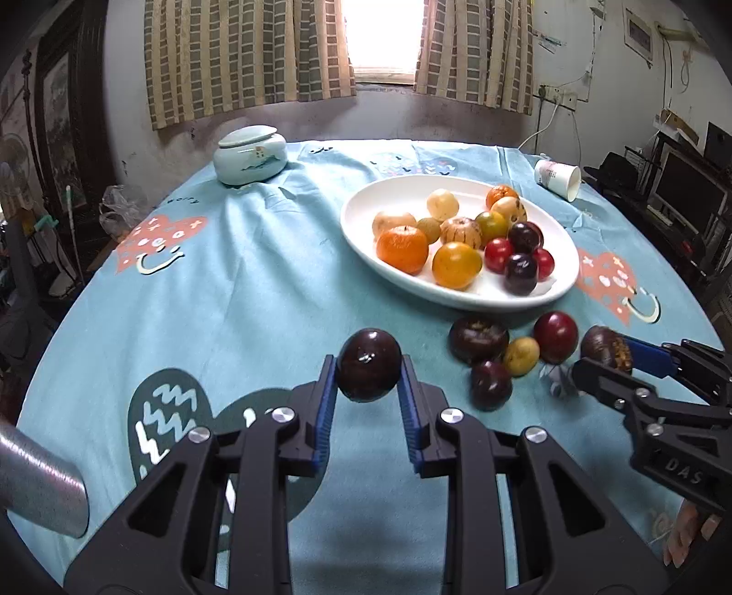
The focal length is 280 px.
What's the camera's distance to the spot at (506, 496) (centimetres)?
around 10.7 centimetres
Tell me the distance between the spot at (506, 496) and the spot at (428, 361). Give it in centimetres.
around 10.7 centimetres
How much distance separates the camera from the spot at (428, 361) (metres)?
around 0.188 metres
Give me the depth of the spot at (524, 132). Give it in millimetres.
around 915 millimetres
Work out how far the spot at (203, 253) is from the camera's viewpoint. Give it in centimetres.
around 27.8 centimetres
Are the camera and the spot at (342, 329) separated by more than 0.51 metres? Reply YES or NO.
NO
